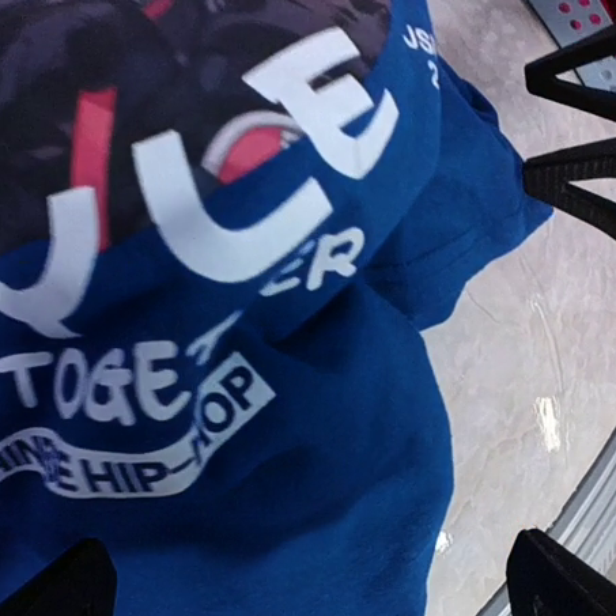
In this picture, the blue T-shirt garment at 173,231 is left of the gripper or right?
Left for the blue T-shirt garment at 173,231.

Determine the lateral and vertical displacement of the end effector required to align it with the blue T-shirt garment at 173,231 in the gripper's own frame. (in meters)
You'd move 0.022 m to the left and 0.068 m up.

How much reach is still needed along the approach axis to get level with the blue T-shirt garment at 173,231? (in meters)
Estimated 0.016 m.

